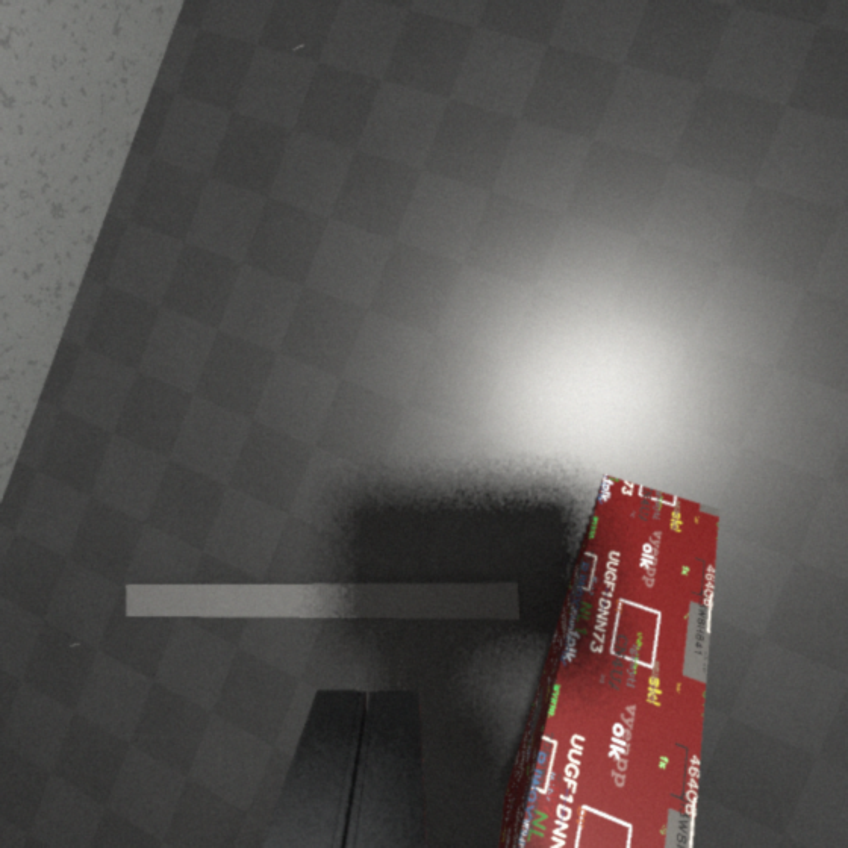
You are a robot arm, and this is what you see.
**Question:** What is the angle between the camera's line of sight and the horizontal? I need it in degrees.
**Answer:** 78

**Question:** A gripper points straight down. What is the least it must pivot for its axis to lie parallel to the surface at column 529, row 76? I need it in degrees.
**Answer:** 90

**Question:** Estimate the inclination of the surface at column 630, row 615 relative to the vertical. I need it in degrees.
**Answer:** 51

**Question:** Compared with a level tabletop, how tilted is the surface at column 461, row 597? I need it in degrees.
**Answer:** 0

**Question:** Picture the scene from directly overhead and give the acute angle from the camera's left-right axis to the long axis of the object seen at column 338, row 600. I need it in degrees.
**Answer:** 3

